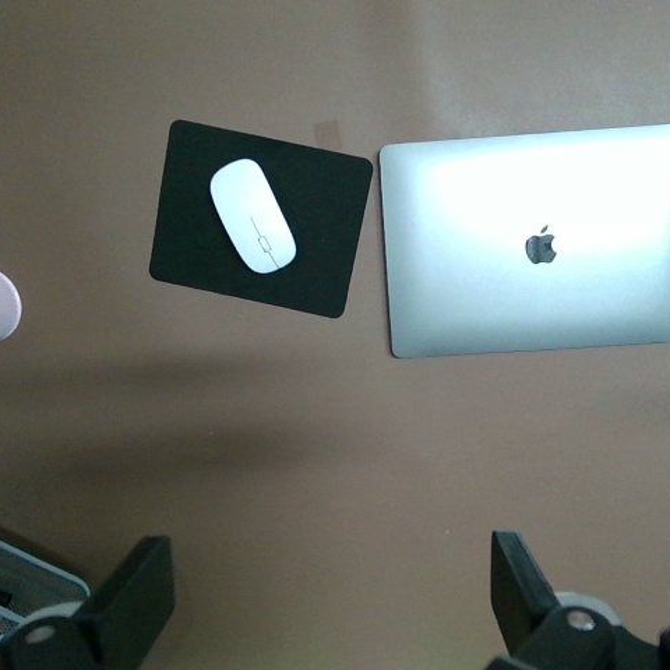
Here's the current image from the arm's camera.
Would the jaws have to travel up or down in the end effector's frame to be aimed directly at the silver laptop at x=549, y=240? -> Go up.
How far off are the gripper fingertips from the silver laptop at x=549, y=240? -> About 43.9 centimetres straight-line.
